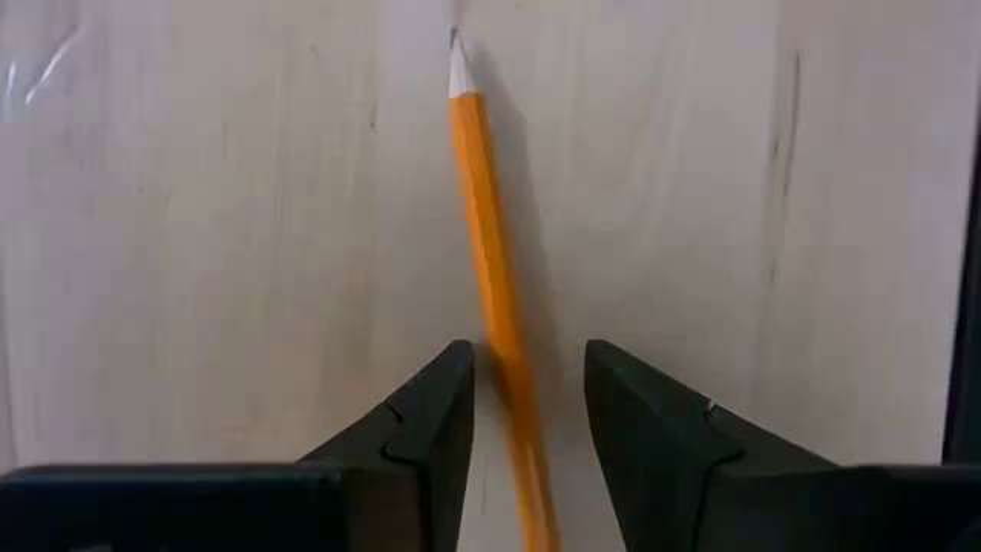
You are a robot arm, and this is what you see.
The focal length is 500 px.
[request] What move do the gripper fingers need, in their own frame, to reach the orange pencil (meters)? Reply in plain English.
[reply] To land the fingertips on the orange pencil, translate the gripper 0.016 m to the left, 0.051 m up and 0.013 m forward.
